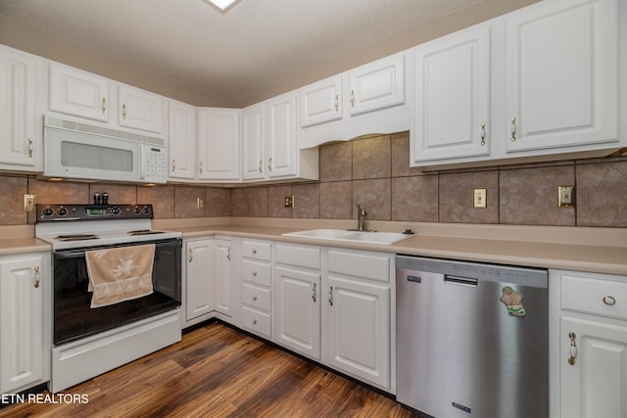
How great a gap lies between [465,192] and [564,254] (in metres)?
0.69

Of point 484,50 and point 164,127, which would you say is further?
point 164,127

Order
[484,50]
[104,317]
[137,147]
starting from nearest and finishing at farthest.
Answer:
1. [484,50]
2. [104,317]
3. [137,147]

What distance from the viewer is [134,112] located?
2.26 meters

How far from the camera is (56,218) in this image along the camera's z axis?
2021 mm

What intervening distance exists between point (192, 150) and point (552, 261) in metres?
2.77

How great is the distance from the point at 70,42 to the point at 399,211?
2.94 m

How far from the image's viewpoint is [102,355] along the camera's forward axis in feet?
5.91

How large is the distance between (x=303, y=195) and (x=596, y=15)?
214 centimetres

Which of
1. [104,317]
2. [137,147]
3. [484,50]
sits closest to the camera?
[484,50]

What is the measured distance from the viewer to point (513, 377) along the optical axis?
46.6 inches

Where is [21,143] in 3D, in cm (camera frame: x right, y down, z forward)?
(-185, -41, 173)

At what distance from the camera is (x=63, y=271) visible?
1.65 m

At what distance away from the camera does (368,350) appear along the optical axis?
1597mm

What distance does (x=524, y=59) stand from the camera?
1379 mm

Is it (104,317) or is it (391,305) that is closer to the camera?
(391,305)

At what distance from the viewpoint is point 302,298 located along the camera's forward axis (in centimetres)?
191

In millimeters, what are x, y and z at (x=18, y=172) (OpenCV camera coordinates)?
(-1976, -242, 1826)

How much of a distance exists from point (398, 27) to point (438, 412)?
2.49 m

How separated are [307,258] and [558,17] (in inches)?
72.0

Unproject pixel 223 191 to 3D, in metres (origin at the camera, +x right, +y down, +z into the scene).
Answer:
(-1.09, -0.21, 3.33)

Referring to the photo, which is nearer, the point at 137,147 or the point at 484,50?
the point at 484,50

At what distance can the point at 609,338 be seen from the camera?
1.02 meters
